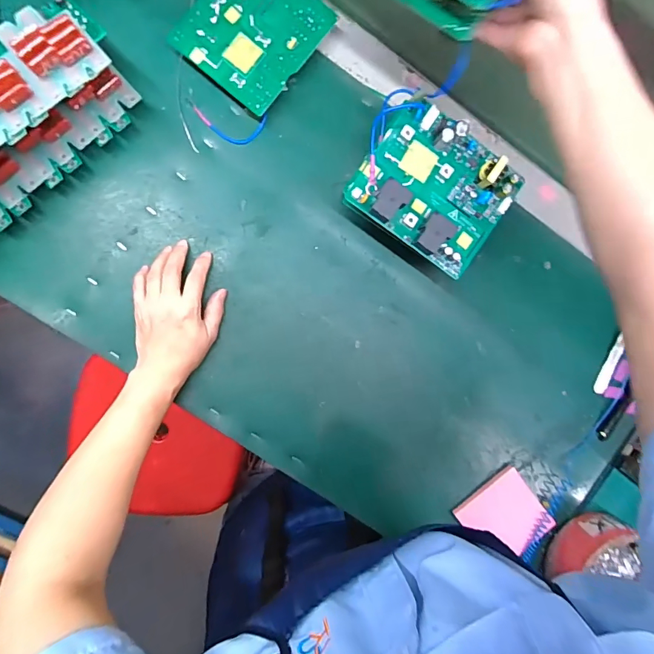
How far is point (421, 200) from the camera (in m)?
0.358
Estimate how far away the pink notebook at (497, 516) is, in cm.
47.2
